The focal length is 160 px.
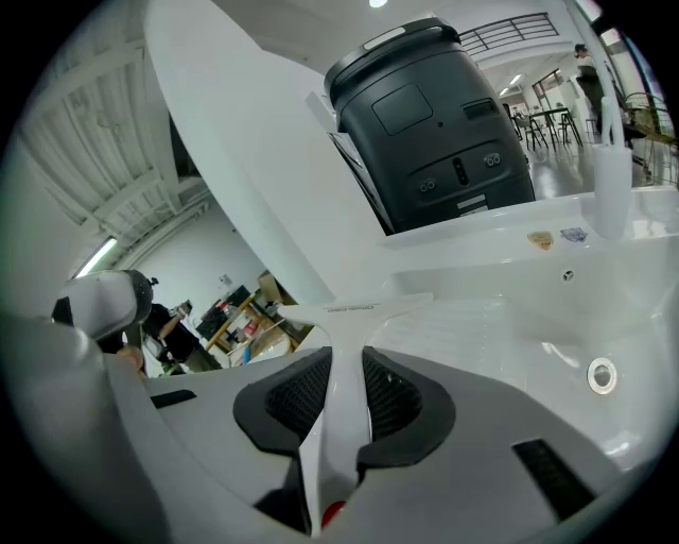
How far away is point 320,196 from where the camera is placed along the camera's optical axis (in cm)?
28.9

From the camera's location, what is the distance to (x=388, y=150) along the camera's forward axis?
0.436 metres

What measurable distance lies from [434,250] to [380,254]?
12.1 centimetres

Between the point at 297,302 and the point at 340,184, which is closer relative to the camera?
the point at 340,184

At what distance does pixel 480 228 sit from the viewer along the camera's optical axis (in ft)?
0.749

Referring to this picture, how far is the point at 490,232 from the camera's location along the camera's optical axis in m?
0.209

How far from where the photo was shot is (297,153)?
0.851ft

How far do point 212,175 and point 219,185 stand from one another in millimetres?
28

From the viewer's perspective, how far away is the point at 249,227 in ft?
0.995

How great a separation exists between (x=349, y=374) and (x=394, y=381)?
0.036 meters

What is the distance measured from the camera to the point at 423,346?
206mm

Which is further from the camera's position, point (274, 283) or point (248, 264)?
point (248, 264)

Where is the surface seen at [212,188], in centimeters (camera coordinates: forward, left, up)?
(29.3, 31.4, 19.3)

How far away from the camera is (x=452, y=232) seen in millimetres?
266

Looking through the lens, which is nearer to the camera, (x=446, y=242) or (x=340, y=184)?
(x=446, y=242)

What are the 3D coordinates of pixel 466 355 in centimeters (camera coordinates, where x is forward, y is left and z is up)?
(16.4, -15.7, -11.1)

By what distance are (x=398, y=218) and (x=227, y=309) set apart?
0.798 m

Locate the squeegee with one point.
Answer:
[366,309]
